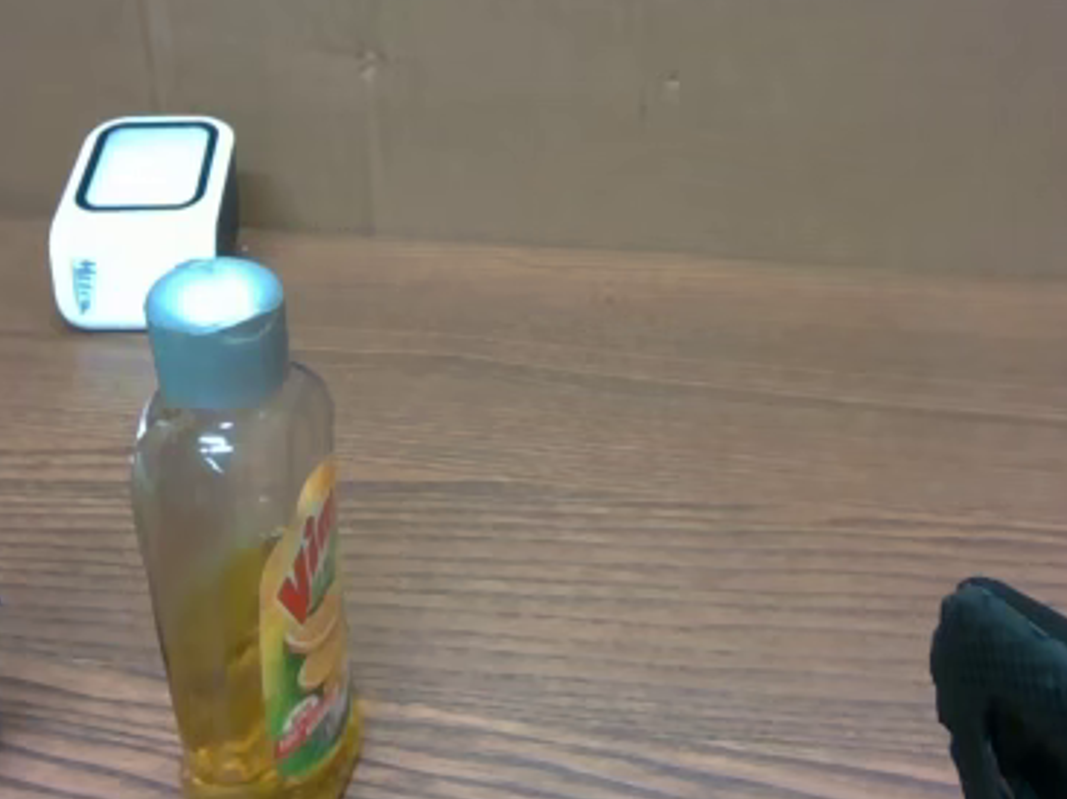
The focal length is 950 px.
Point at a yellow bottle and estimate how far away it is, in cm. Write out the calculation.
Pixel: (231, 468)
Endpoints: (142, 543), (334, 525)
Size in the image = sqrt((334 - 142)^2 + (543 - 525)^2) = 193 px
True size ≈ 4.5 cm
Depth = focal length * true size / size in the image = 950 * 4.5 / 193 = 22.2 cm
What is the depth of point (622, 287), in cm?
58.0
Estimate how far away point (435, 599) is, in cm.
34.6
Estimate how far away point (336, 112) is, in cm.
62.3
